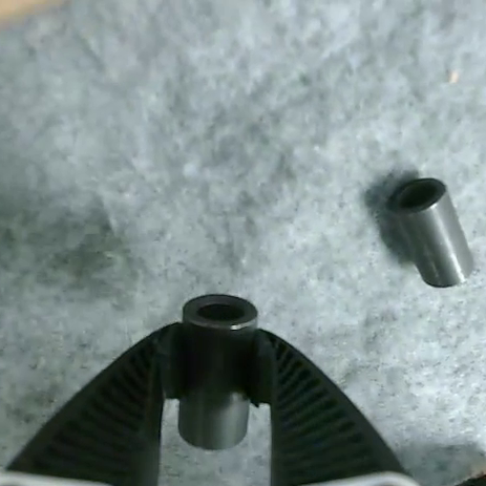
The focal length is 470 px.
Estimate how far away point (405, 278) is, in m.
0.17
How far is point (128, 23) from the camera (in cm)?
12.3
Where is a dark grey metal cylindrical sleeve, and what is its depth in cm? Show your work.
Pixel: (422, 207)
Edge pixels: (411, 180), (456, 283)
Span in the image = sqrt((456 - 411)^2 + (283 - 180)^2) = 112 px
Actual span: about 3.7 cm
Depth = focal length * actual span / span in the image = 470 * 3.7 / 112 = 15.5 cm
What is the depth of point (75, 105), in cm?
13.2
